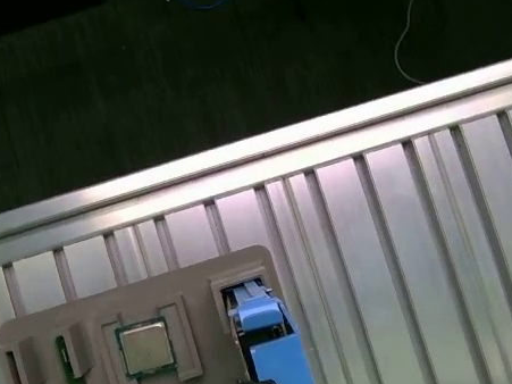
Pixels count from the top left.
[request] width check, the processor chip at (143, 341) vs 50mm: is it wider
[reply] No
